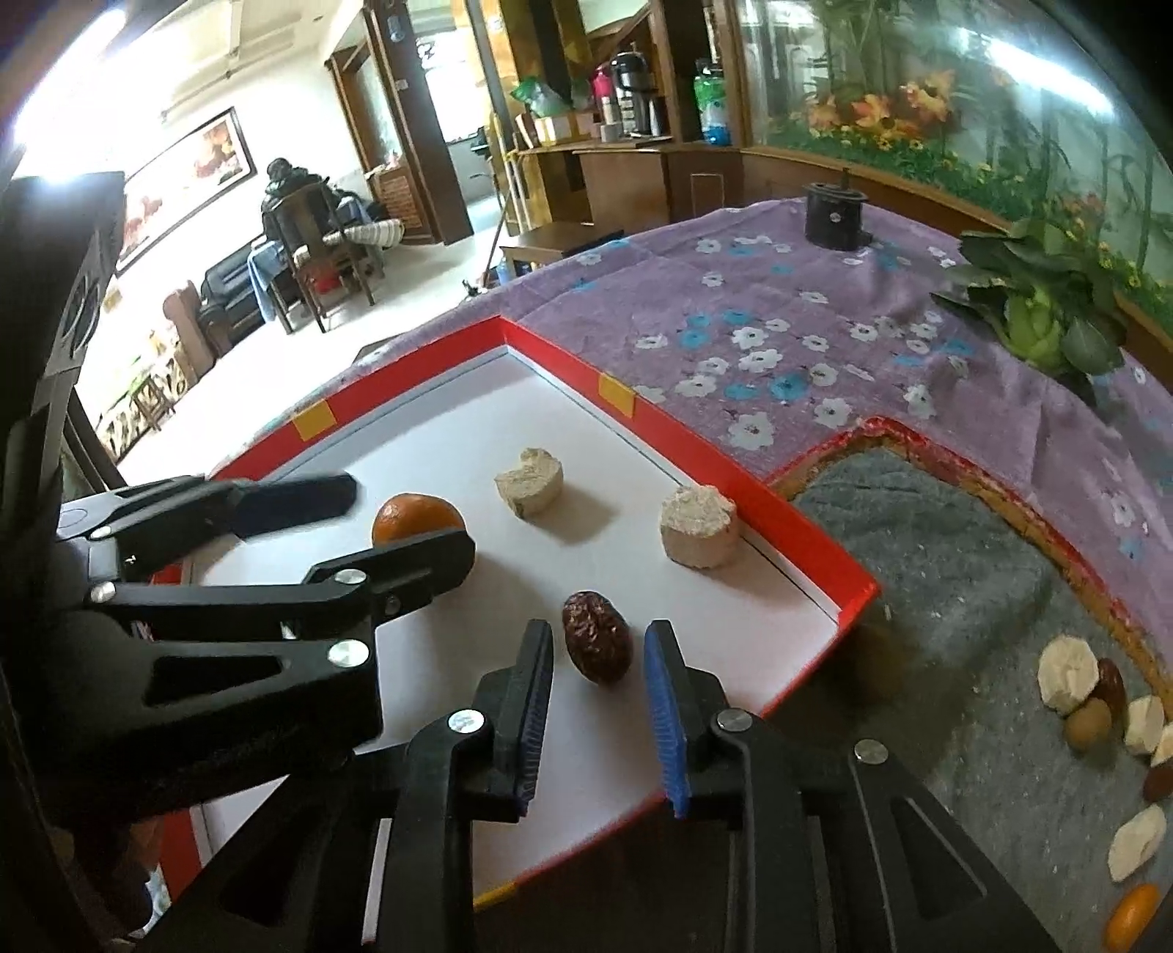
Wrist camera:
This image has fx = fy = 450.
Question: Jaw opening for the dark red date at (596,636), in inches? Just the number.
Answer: 0.8

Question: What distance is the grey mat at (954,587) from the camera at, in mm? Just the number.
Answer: 132

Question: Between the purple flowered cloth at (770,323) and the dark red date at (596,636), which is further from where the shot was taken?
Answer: purple flowered cloth

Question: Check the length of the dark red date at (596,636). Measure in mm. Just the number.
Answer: 30

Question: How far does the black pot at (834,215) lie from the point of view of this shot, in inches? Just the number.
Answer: 12.3

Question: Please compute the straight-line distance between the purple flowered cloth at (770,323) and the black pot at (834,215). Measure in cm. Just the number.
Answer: 20.7

